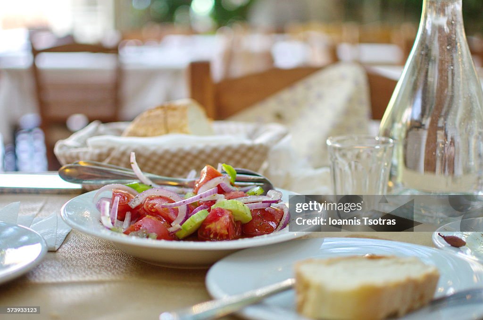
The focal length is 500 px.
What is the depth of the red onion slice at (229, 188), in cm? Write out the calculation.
Endpoints: (219, 184), (237, 190)
True size ≈ 2.3 cm
Apparent size = √((237 - 219)² + (190 - 184)²) = 19 px
Depth = focal length · true size / apparent size = 500 · 2.3 / 19 = 60.5 cm
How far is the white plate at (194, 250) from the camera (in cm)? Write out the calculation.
Endpoints: (72, 198), (290, 240)
True size ≈ 21.3 cm
Apparent size = √((290 - 72)² + (240 - 198)²) = 222 px
Depth = focal length · true size / apparent size = 500 · 21.3 / 222 = 48.0 cm
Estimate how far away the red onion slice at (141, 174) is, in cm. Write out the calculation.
Endpoints: (130, 152), (155, 187)
True size ≈ 5.8 cm
Apparent size = √((155 - 130)² + (187 - 152)²) = 43 px
Depth = focal length · true size / apparent size = 500 · 5.8 / 43 = 67.4 cm
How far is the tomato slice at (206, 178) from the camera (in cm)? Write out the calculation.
Endpoints: (193, 192), (220, 173)
True size ≈ 4.0 cm
Apparent size = √((220 - 193)² + (192 - 173)²) = 33 px
Depth = focal length · true size / apparent size = 500 · 4.0 / 33 = 60.6 cm
